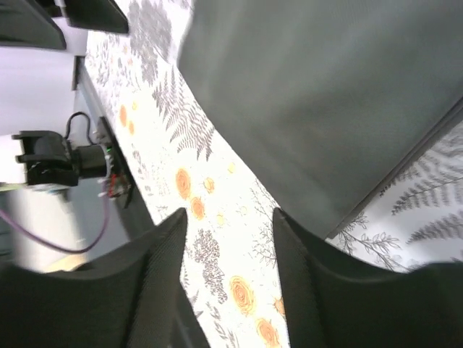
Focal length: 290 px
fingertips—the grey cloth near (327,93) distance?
0.107 m.
